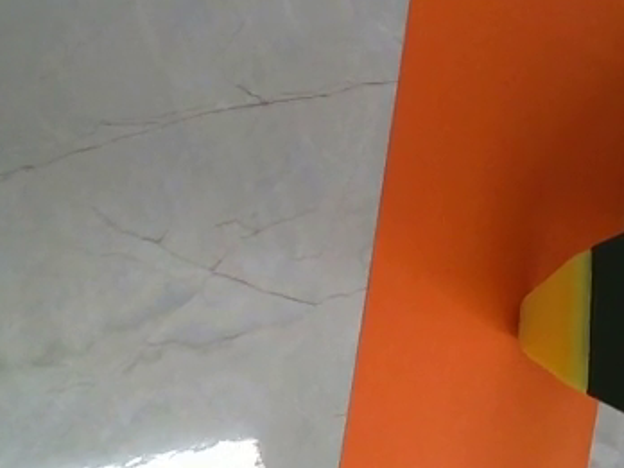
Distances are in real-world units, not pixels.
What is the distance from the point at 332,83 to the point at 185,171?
0.044m

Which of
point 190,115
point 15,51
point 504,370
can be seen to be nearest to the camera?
point 15,51

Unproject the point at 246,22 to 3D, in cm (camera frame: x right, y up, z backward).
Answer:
(-1.4, 4.7, -15.7)

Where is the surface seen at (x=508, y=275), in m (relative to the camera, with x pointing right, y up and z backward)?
(0.061, -0.013, -0.217)

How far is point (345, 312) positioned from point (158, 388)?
5.2cm

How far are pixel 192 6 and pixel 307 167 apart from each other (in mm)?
45

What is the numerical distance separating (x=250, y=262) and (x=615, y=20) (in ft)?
0.510

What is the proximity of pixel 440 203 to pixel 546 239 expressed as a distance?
50mm

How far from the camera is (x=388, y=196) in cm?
18.6

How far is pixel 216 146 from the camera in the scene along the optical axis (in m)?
0.156

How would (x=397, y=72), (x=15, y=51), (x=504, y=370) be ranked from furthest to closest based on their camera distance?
1. (x=504, y=370)
2. (x=397, y=72)
3. (x=15, y=51)

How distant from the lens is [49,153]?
13.6 centimetres

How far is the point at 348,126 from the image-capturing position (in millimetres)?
176

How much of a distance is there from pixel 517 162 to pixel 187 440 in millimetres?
126

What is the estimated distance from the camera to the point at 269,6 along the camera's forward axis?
15.9 centimetres

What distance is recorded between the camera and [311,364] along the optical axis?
0.178 metres

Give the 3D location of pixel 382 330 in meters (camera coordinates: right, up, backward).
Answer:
(0.019, -0.026, -0.190)

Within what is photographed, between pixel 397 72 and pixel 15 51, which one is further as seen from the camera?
pixel 397 72

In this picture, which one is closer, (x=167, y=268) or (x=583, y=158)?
(x=167, y=268)

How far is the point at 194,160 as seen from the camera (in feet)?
0.504

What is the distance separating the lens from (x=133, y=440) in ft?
0.501

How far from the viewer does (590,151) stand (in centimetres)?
23.4

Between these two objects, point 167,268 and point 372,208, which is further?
point 372,208
